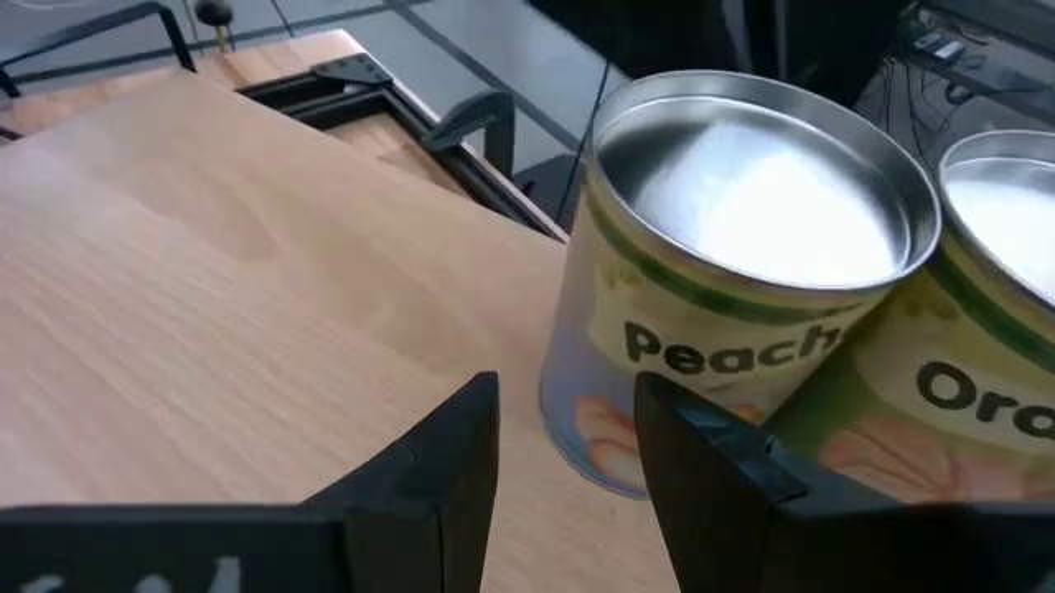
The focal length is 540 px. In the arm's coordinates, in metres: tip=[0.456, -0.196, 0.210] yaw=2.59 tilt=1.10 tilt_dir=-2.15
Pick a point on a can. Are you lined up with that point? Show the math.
Can: at (755, 214)
Going straight down, the gripper lands at: (546, 510)
Error right in the image ≈ 0.030 m
Error up in the image ≈ 0.017 m
Image right, in the arm's axes = (cos(yaw), sin(yaw)) = (cos(2.59), sin(2.59)) = (-0.852, 0.524)
Image up, in the arm's axes = (-sin(yaw), cos(yaw)) = (-0.524, -0.852)
Move = error right × image right + error up × image up = 0.030 × (-0.852, 0.524) + 0.017 × (-0.524, -0.852) = (-0.034, 0.001) m
Goal = tip + move = (0.456, -0.196) + (-0.034, 0.001) = (0.422, -0.195) m
Length of the move = √((-0.034)² + 0.001²) = 0.034 m
Lined up (within 0.02 m)? 0.034 ≥ 0.02, so no
